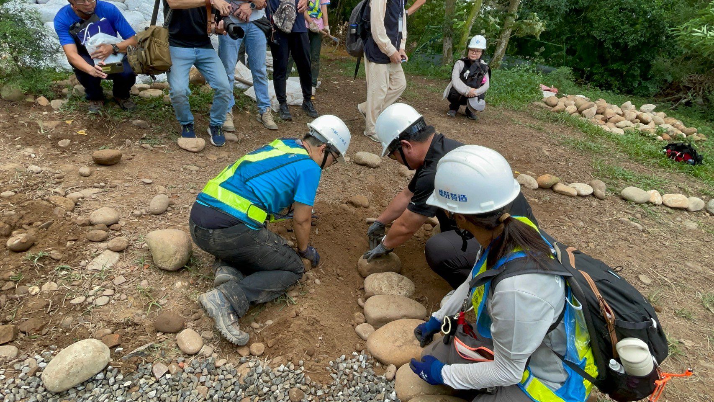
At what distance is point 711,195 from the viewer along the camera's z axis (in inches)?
183

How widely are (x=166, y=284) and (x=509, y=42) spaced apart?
41.9 feet

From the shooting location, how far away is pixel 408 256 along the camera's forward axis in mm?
3199

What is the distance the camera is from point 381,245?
9.44 feet

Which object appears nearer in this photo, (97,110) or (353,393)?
(353,393)

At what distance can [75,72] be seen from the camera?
3850 millimetres

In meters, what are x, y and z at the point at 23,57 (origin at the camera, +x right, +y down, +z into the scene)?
(-3.54, -1.52, 4.23)

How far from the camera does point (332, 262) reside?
299 cm

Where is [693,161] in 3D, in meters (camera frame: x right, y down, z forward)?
(4.56, -0.54, 5.40)

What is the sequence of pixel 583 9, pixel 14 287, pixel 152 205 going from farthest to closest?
pixel 583 9
pixel 152 205
pixel 14 287

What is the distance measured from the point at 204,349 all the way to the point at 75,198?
5.58ft

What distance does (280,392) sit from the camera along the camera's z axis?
204 centimetres

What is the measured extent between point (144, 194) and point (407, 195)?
6.85ft

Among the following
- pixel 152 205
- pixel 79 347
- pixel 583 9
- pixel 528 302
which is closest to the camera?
pixel 528 302

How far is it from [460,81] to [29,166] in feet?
18.0

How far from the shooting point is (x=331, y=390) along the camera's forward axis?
209cm

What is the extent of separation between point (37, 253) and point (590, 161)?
5786 millimetres

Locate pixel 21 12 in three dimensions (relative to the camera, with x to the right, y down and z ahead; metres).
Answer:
(-3.62, -2.04, 4.30)

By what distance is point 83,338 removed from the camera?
2.11m

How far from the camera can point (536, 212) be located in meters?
3.91

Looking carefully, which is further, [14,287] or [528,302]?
[14,287]

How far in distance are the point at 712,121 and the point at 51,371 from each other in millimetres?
11593

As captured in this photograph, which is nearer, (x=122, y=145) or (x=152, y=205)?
(x=152, y=205)
